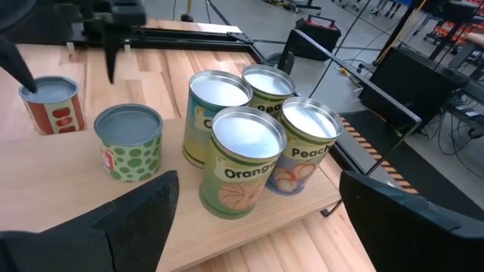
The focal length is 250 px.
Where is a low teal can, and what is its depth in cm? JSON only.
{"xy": [221, 91], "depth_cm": 26.0}
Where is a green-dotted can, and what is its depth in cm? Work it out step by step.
Pixel: (128, 124)
Edges: (100, 150), (160, 135)
Size in pixels = √((160 - 100)² + (150 - 135)²) = 62 px
Physical size ≈ 5.9 cm
Depth = focal length · physical size / size in pixels = 250 · 5.9 / 62 = 23.8 cm
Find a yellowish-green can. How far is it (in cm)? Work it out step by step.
Pixel: (273, 84)
Edges: (243, 78), (287, 98)
Size in pixels = √((287 - 243)² + (98 - 78)²) = 48 px
Physical size ≈ 5.7 cm
Depth = focal length · physical size / size in pixels = 250 · 5.7 / 48 = 29.7 cm
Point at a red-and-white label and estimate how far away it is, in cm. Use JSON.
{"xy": [108, 158], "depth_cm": 24.5}
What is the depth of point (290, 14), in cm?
382.9
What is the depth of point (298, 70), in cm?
256.2
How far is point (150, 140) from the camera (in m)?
0.244
